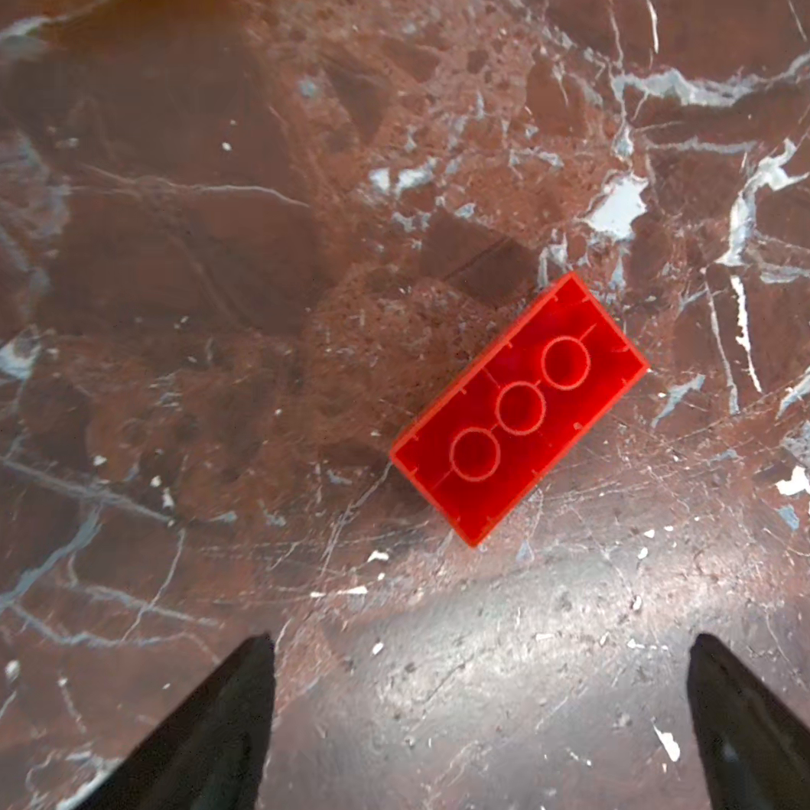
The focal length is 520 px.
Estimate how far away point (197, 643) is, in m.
0.145
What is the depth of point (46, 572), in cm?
14.0
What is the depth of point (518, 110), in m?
0.151
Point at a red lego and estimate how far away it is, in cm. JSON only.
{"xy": [511, 416], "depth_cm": 13.3}
